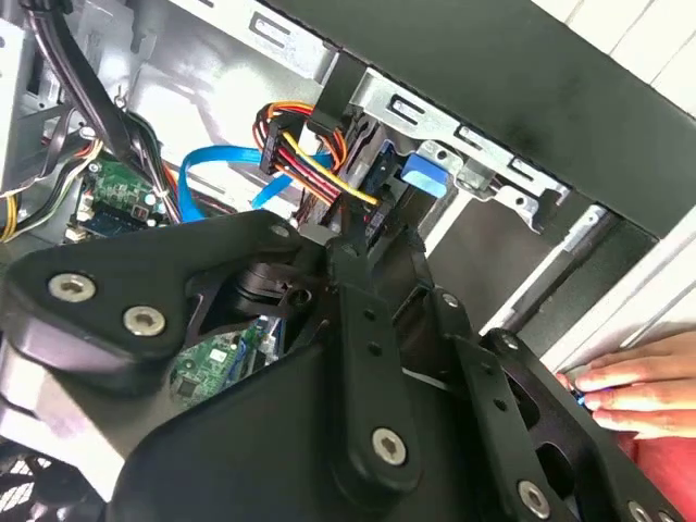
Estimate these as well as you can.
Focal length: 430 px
how far away is the spot at (674, 398) from the camera in this shot

Depth: 34.7 cm.

Please give distance of the spot at (437, 429) from the spot at (551, 459).

Best guess: 3.7 cm.

How far back from the lens is the spot at (678, 117)?

13.3 cm.

